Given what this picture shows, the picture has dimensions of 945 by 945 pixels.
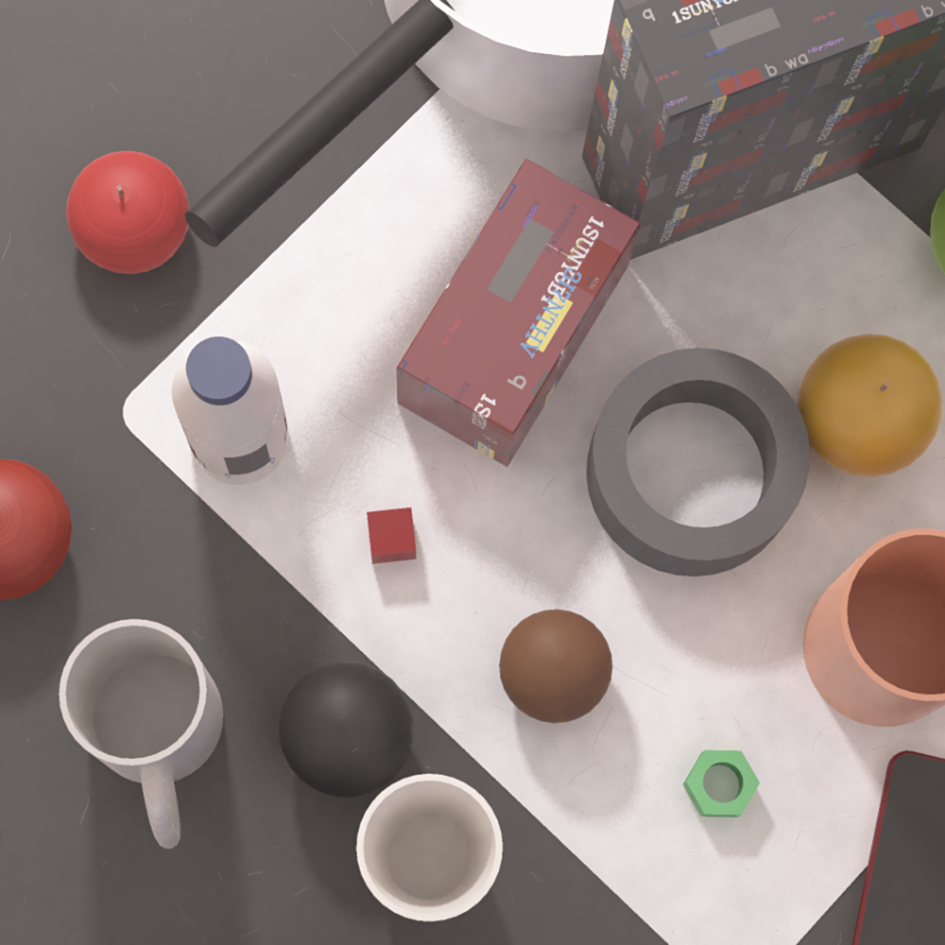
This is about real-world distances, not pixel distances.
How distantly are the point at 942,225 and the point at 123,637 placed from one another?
46.5 cm

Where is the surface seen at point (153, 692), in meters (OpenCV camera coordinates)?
(-0.162, 0.111, 1.228)

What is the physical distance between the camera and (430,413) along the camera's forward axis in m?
1.243

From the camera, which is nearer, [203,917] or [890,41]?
[890,41]

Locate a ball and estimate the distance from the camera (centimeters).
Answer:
(556,665), 118.2 centimeters

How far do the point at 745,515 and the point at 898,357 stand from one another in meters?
0.110

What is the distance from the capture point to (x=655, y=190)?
1.176m

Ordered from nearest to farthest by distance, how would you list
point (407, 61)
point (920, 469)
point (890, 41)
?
point (890, 41) < point (407, 61) < point (920, 469)

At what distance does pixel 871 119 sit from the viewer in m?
1.208

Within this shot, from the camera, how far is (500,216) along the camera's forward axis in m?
1.210

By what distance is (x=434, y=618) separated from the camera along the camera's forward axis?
48.91 inches

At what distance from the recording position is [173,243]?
4.084 ft

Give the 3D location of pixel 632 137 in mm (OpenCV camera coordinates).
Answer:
(77, -161, 1160)

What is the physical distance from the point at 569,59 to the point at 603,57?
39 mm

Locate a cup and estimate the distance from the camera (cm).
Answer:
(429, 847), 121.5 cm

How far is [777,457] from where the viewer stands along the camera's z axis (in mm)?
1215

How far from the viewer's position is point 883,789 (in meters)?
1.227

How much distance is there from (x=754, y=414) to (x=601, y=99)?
179mm

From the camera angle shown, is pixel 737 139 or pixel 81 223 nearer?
pixel 737 139
